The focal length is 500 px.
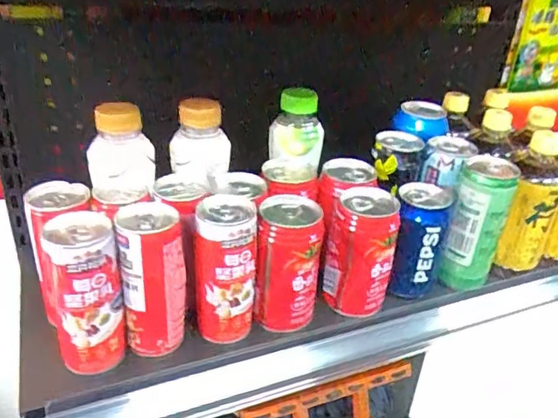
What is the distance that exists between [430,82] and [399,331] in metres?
0.377

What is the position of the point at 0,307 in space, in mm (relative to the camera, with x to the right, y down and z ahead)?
(-374, 132, 686)

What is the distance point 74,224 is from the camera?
0.407 meters

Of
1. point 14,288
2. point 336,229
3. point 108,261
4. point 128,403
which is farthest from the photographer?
point 14,288

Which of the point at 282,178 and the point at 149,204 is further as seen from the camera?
the point at 282,178

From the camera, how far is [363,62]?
2.030ft

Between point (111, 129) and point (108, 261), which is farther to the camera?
point (111, 129)

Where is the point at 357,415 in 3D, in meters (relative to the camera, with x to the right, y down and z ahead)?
(0.135, 0.355, 0.871)

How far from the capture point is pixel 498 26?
701mm

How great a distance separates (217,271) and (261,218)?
60 millimetres

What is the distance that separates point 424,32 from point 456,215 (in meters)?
0.268

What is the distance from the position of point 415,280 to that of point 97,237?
324 mm

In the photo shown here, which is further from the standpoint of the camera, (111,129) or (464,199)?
(464,199)

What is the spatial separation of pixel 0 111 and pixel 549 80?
0.866 m

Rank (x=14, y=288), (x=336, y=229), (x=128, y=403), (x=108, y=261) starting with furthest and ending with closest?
(x=14, y=288) → (x=336, y=229) → (x=128, y=403) → (x=108, y=261)

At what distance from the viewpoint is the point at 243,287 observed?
1.504 feet

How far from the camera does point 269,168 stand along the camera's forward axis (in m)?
0.561

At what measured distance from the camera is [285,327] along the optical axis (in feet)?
1.635

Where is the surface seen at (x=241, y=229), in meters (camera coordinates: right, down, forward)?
(-0.032, 0.017, 0.426)

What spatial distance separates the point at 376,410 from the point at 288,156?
585 mm

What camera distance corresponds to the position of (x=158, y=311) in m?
0.436

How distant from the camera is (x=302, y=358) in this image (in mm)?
503

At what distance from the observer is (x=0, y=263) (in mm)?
660
